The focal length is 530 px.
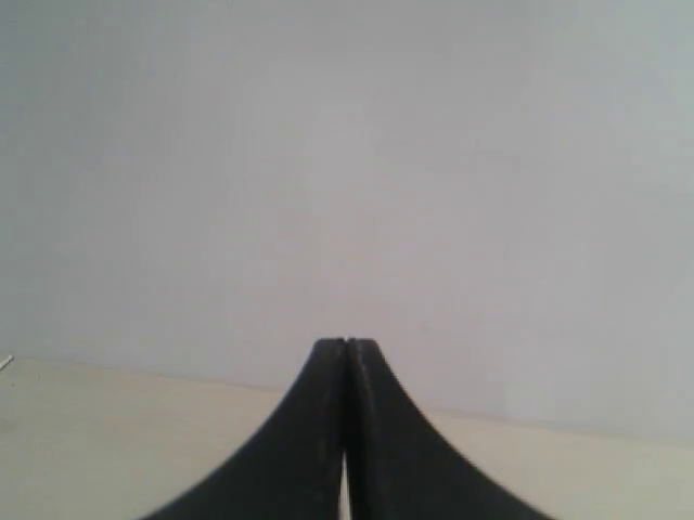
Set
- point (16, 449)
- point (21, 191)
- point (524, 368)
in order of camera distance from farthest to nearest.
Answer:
point (524, 368) > point (21, 191) > point (16, 449)

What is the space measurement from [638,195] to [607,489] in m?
0.339

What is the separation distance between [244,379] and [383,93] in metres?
0.409

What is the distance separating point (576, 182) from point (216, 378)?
19.93 inches

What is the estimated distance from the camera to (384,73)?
1.845 ft

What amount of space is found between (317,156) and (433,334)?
0.271 m

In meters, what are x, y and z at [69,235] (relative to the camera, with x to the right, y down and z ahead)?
(-0.325, 0.000, 0.636)

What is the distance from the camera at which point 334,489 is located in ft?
0.226

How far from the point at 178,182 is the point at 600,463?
0.611m

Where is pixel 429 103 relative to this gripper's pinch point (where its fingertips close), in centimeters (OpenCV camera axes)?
(8.9, -17.4, 45.3)

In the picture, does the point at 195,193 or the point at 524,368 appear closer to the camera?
the point at 195,193

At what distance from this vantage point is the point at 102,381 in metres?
0.668

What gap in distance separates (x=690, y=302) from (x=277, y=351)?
20.27 inches

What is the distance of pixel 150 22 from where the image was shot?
1.800 feet

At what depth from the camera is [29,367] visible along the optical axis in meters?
0.672

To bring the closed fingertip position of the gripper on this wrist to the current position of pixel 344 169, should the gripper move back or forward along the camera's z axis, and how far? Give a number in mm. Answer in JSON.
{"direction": "forward", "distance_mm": 482}

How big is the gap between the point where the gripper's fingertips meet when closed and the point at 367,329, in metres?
0.568

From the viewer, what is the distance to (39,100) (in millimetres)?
579

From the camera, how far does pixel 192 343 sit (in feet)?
2.262

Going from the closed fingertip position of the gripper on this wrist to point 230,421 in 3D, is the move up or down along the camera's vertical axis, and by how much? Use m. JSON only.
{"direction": "down", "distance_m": 0.188}

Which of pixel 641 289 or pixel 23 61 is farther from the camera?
pixel 641 289

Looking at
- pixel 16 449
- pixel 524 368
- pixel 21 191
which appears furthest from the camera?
pixel 524 368

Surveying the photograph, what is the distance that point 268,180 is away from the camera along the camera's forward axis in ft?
1.994

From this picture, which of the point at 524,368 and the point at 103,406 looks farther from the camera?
the point at 524,368

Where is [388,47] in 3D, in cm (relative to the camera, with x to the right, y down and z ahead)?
(4.5, -19.5, 55.3)

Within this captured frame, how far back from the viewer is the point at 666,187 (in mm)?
603

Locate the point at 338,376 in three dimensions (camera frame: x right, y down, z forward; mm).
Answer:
(-1, 25, 97)
